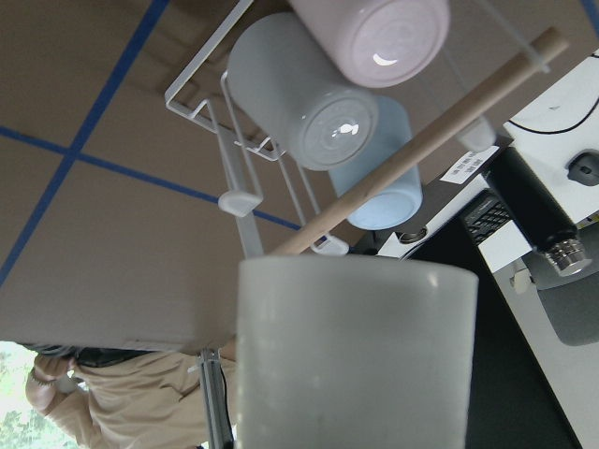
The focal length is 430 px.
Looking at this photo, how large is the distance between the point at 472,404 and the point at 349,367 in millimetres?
526

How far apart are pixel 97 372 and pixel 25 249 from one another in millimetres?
847

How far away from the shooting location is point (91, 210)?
46.2cm

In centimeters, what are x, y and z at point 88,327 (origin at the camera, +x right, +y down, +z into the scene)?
(-32.3, 16.0, 65.8)

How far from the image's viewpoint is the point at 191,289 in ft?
2.114

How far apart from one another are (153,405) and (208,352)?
64.5 centimetres

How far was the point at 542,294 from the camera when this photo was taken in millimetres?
1831

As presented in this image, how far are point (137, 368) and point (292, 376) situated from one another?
125.9 centimetres

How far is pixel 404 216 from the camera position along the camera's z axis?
32.3 centimetres

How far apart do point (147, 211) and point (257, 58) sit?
0.289 meters

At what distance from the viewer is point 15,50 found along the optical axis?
313 mm

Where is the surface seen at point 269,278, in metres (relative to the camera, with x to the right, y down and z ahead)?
(-0.008, 0.015, 0.116)

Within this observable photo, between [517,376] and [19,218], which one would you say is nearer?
[19,218]

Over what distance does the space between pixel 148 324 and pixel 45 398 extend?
958 mm

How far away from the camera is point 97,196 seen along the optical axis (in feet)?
1.474

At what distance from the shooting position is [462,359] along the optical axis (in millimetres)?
122

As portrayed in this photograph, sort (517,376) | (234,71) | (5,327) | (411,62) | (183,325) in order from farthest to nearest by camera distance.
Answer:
(183,325) → (5,327) → (517,376) → (234,71) → (411,62)

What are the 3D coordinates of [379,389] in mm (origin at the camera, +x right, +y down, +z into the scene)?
(19, 41, 106)

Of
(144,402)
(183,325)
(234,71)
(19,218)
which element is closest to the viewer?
(234,71)

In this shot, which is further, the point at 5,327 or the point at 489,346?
the point at 5,327

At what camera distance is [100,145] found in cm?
39.9

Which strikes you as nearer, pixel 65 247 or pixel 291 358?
pixel 291 358

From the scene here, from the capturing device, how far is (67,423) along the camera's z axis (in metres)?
1.379
